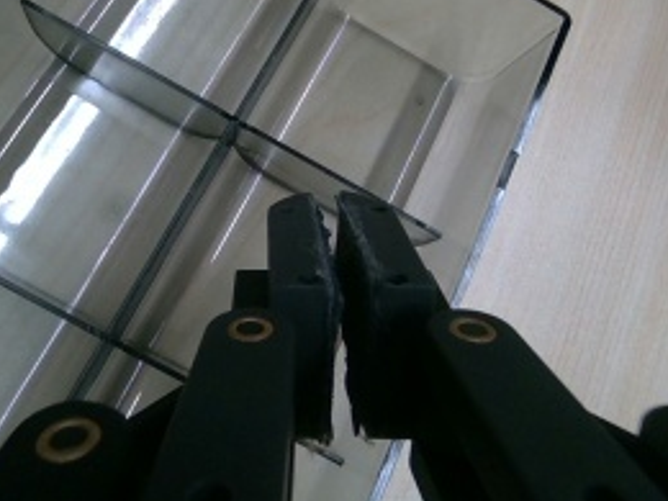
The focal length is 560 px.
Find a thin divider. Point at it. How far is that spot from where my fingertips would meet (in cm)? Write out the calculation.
Where the fingertips would meet: pixel (328, 237), depth ≈ 11.2 cm
Thin divider: pixel (127, 78), depth ≈ 15.0 cm
Ahead = object depth - fingertip depth = 15.0 - 11.2 = 3.8 cm
Right of the fingertips ≈ -5.0 cm
Down from the fingertips ≈ -4.1 cm
Straight-line distance = √(ahead² + right² + down²) = √(3.8² + (-5.0)² + (-4.1)²) = 7.5 cm
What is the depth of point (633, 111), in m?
0.197
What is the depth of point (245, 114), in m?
0.164
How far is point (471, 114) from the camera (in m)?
0.184
